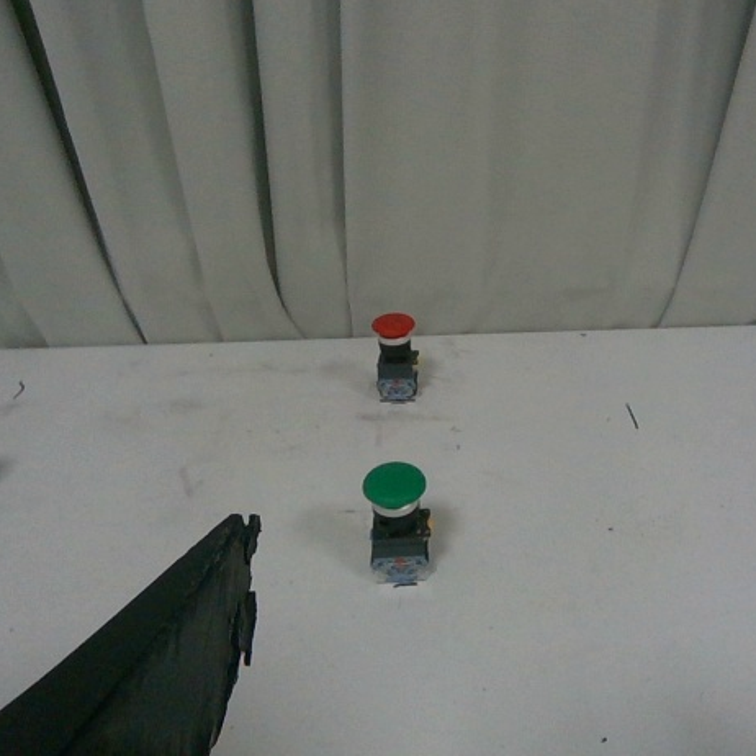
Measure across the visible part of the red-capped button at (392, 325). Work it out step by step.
Real span ≈ 3.7 cm
Edge pixels: (372, 325), (414, 325)
Span in the image = 414 − 372 = 42 px
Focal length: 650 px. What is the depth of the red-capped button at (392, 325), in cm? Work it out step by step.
Distance = focal length × real span / span in the image = 650 × 3.7 / 42 = 57.3 cm
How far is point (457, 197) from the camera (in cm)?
60.8
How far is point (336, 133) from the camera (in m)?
0.577
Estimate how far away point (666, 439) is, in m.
0.546
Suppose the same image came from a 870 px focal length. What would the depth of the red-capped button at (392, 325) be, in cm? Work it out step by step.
Distance = focal length × real span / span in the image = 870 × 3.7 / 42 = 76.6 cm
